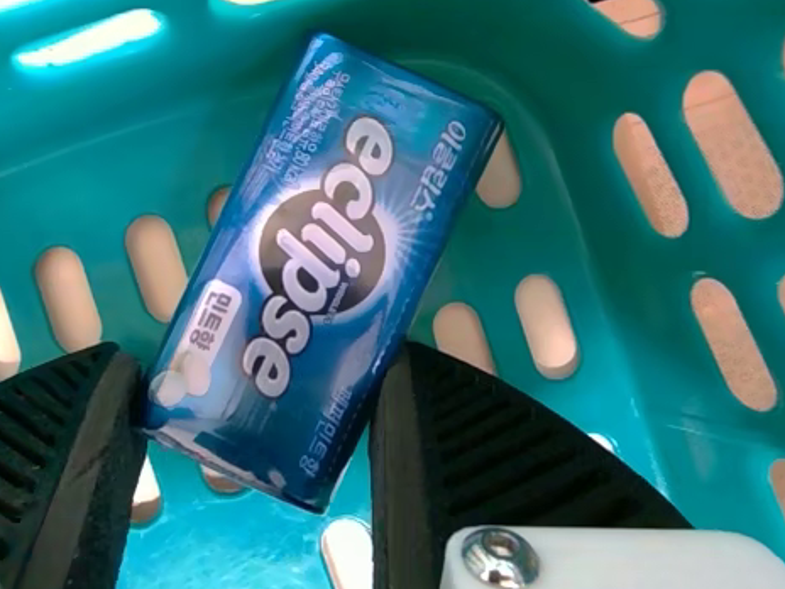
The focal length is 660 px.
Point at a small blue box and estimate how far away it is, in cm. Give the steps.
Pixel: (293, 317)
Endpoints: (222, 470), (407, 73)
Apparent span = √((407 - 222)² + (470 - 73)²) = 438 px
Actual span ≈ 7.5 cm
Depth = focal length · actual span / apparent span = 660 · 7.5 / 438 = 11.3 cm
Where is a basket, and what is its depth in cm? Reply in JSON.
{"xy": [7, 127], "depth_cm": 12.5}
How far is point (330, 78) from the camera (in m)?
0.113
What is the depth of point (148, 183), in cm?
13.8
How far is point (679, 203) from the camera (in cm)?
10.9
